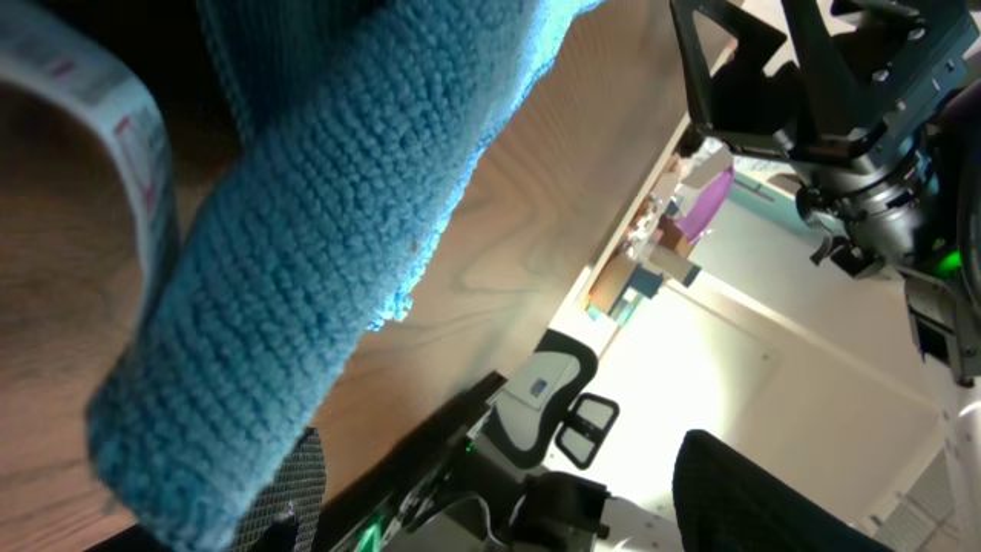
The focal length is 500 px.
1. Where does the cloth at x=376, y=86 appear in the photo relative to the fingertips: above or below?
Above
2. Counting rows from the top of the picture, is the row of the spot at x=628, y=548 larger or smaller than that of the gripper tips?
Larger
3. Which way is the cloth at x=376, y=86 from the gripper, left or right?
Left
